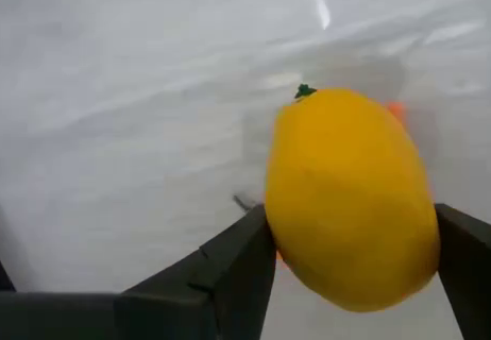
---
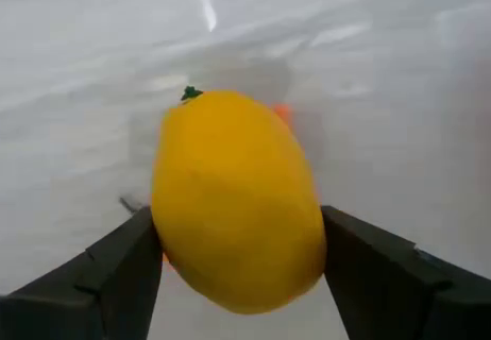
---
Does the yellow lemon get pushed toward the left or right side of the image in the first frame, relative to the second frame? Right.
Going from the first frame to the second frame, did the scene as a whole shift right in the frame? No.
